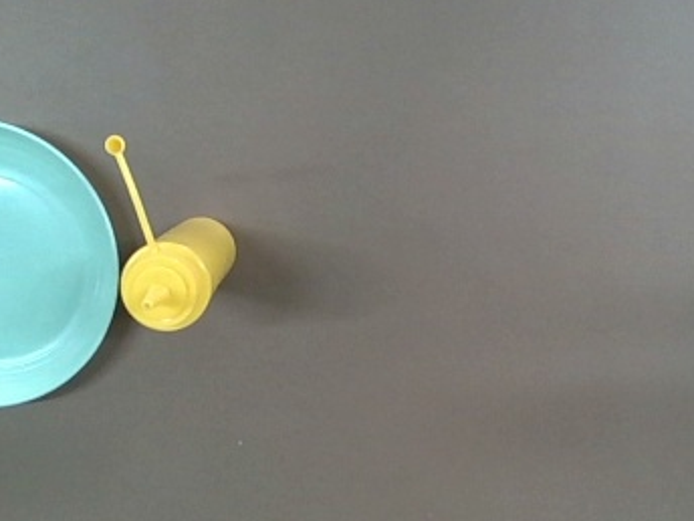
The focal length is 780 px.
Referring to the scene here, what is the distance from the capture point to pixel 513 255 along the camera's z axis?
550mm

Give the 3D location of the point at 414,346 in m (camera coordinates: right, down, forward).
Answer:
(0.048, 0.061, 0.559)

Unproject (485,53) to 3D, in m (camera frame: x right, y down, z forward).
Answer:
(0.093, -0.140, 0.531)

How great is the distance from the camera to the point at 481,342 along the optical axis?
0.56 metres

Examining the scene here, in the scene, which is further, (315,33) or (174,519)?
(174,519)

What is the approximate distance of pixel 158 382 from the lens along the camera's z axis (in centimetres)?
56.1

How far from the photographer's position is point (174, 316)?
404 millimetres

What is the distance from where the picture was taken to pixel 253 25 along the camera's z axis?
1.727 ft

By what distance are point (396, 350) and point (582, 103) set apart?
0.698ft

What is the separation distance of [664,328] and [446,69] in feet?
0.79

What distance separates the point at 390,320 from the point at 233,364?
0.384ft

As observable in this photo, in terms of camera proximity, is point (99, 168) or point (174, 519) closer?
point (99, 168)

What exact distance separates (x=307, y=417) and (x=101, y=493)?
16.5 cm

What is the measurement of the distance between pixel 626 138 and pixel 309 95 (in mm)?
219

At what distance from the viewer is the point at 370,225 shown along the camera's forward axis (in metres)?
0.55

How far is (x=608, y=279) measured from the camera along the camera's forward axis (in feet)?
1.82

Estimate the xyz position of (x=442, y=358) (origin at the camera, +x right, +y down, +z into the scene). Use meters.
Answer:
(0.068, 0.070, 0.560)

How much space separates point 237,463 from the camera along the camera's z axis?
57.0 centimetres

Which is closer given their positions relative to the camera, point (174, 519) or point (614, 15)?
point (614, 15)

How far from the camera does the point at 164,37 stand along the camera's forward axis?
52.7 centimetres

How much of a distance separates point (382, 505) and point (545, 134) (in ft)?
0.96
